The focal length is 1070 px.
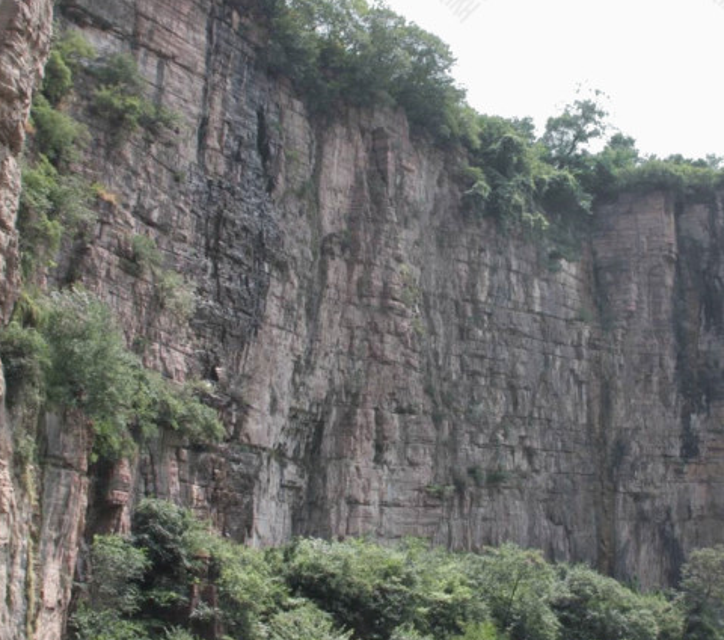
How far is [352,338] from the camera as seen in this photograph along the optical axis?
131 feet

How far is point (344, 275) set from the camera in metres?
40.4

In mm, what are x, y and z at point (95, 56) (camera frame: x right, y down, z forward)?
(-7970, -7878, 31435)

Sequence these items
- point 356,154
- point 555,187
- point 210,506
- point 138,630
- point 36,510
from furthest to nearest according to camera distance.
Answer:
point 555,187 → point 356,154 → point 210,506 → point 138,630 → point 36,510

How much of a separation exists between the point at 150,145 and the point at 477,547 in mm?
20759

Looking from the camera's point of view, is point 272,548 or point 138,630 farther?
point 272,548

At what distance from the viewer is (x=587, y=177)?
5301 cm

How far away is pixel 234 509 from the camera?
33.3m

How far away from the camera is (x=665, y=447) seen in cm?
4987

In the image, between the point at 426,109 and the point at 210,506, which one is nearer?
the point at 210,506

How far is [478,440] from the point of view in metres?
44.5

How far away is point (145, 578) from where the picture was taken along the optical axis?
84.9ft

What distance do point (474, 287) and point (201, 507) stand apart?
18.4m

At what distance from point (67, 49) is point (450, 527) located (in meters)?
23.2

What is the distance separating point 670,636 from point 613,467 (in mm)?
9657

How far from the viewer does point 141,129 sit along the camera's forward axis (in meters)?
32.4

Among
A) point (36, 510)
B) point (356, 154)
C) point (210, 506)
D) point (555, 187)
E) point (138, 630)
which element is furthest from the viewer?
point (555, 187)

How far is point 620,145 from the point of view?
183ft

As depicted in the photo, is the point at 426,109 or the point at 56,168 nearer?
the point at 56,168

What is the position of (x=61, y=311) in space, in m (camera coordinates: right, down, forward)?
(-6.55, -0.18, 23.11)

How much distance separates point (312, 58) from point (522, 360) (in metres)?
16.4

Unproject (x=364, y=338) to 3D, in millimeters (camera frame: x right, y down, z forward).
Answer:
(76, 694, 40314)

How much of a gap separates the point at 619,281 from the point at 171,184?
85.6ft
